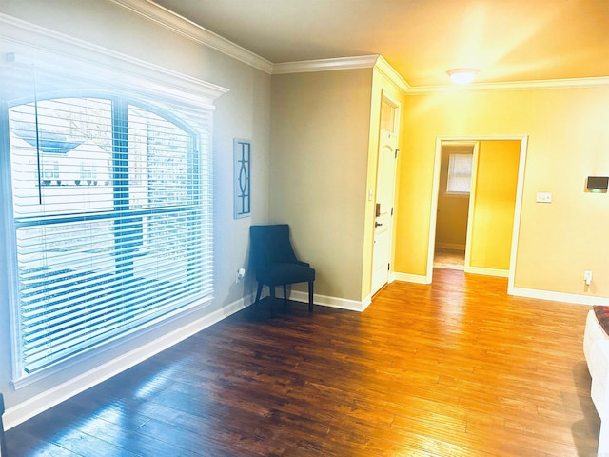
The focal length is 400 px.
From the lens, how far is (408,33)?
329cm

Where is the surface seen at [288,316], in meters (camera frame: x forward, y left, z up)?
(4.16, 0.16, -0.91)

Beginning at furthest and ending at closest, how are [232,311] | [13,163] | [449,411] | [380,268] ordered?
[380,268] > [232,311] > [449,411] > [13,163]

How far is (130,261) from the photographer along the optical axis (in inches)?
117

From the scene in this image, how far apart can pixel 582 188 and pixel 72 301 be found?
529 cm

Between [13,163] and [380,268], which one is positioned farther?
[380,268]

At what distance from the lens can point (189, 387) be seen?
2.74 m

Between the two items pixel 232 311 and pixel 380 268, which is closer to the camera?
pixel 232 311

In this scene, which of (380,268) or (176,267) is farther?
(380,268)

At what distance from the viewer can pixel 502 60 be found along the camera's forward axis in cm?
396

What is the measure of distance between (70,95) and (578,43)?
12.8 ft

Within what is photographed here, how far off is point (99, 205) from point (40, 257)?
511mm

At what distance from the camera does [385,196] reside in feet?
16.7

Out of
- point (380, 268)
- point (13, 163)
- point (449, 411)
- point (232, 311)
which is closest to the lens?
point (13, 163)

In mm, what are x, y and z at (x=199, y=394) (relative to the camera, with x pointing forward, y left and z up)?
(2662, 694, -1095)

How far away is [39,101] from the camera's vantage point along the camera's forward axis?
226 cm

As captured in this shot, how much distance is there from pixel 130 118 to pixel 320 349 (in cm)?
233

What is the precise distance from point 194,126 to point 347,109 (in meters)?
1.63

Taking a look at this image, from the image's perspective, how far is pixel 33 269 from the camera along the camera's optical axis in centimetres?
232

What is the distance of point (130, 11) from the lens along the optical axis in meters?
2.77

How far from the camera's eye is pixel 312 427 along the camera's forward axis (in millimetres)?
2348

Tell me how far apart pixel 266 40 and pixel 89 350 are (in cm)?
288

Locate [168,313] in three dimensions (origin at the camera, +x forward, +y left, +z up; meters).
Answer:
(3.38, 1.13, -0.71)
